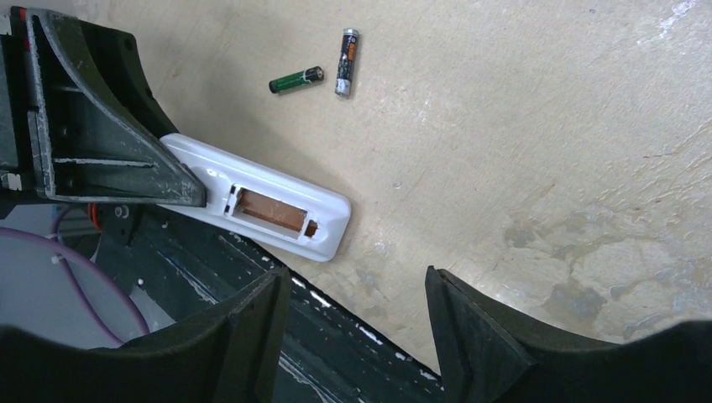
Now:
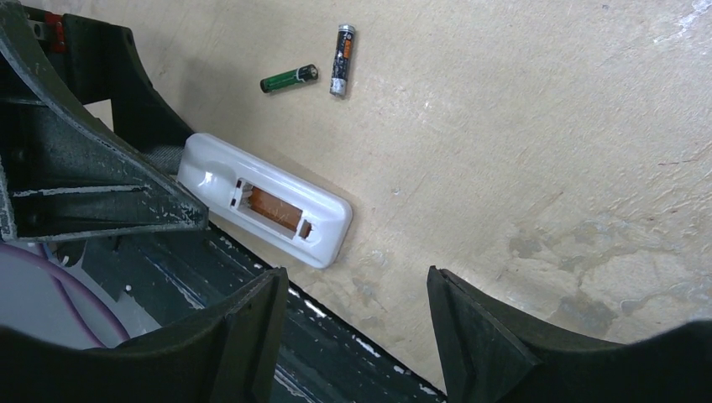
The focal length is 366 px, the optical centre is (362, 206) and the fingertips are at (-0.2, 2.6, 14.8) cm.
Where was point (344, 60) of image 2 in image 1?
[348, 62]
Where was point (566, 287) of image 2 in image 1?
[558, 274]
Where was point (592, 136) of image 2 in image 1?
[581, 131]
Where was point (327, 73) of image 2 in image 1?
[333, 74]
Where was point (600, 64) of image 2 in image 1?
[588, 64]
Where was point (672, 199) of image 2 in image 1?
[656, 189]
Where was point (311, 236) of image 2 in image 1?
[317, 234]
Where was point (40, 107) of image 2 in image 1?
[78, 93]
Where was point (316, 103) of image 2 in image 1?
[322, 103]
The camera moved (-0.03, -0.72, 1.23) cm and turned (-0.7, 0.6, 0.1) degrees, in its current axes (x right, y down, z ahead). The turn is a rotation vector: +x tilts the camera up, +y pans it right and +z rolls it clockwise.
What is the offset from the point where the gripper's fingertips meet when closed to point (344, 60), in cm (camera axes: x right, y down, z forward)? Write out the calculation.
Match in image 1: (348, 62)
Lens distortion: small
With the camera's turn undone = (348, 62) rotated by (0.7, -0.6, -0.1) degrees = (344, 57)
Shift in y = 57 - 60 = -3 px, too small to triangulate
Depth ≈ 22.6 cm
Right of the camera = (x - centre x) * depth / focal length = (344 - 362) * 22.6 / 366 = -1.1 cm
Down from the camera = (y - centre y) * depth / focal length = (60 - 206) * 22.6 / 366 = -9.0 cm
From the fingertips = (right, down, depth) - fingertips = (-1.1, -9.0, 22.6) - (-0.2, 2.6, 14.8) = (-0.9, -11.6, 7.8) cm
Between the fingers? no
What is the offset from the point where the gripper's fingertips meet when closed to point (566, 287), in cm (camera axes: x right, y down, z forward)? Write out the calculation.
Match in image 1: (558, 274)
Lens distortion: small
With the camera's turn undone = (558, 274) rotated by (0.7, -0.6, -0.1) degrees = (553, 269)
Shift in y = 269 - 287 = -18 px
Pixels from centre = 269 - 206 = 63 px
Depth = (focal length * move down - pixels from centre * move ahead) / shift = (366 * (-0.72) - 63 * 1.23) / (-18) = (-263.52 - 77.49) / (-18) = -341.01 / (-18) = 18.9 cm
Right of the camera = (x - centre x) * depth / focal length = (566 - 362) * 18.9 / 366 = 10.5 cm
Down from the camera = (y - centre y) * depth / focal length = (287 - 206) * 18.9 / 366 = 4.2 cm
From the fingertips = (right, down, depth) - fingertips = (10.5, 4.2, 18.9) - (-0.2, 2.6, 14.8) = (10.7, 1.6, 4.1) cm
Between the fingers? no
